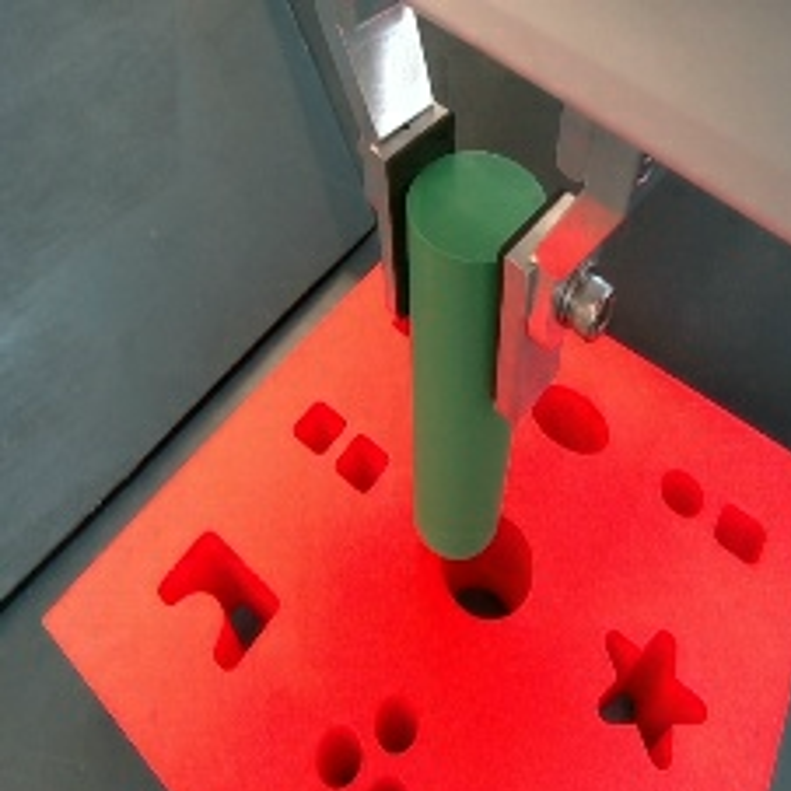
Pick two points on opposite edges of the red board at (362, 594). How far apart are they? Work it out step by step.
True span ~ 24.9 cm
Edge pixels: (120, 536), (787, 697)
Span in the image = sqrt((787 - 120)**2 + (697 - 536)**2) = 686 px
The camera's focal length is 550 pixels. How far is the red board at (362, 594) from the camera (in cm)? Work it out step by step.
Distance from the camera = focal length * true span / span in the image = 550 * 24.9 / 686 = 20.0 cm
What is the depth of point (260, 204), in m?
0.332
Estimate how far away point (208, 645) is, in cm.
19.1
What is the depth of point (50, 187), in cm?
27.0
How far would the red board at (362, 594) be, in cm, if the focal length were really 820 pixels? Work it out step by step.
Distance from the camera = focal length * true span / span in the image = 820 * 24.9 / 686 = 29.8 cm
